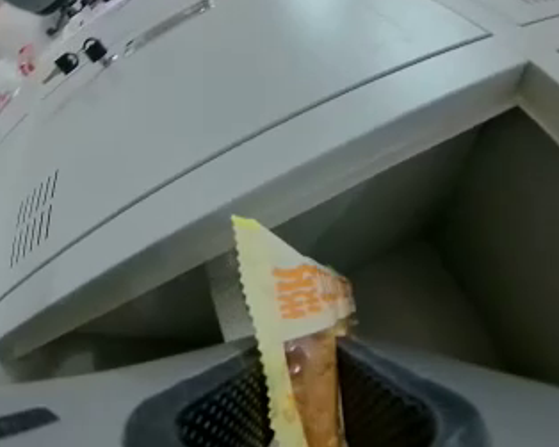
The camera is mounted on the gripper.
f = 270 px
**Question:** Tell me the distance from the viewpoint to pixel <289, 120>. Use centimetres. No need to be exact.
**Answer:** 13 cm.

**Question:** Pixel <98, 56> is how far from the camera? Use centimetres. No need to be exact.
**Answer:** 24 cm.

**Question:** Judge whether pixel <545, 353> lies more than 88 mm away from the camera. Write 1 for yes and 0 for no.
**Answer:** 1

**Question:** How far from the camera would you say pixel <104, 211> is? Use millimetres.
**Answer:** 148 mm.

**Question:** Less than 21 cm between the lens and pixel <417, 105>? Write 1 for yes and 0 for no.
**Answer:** 1

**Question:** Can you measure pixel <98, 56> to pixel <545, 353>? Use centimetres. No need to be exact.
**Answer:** 61 cm.

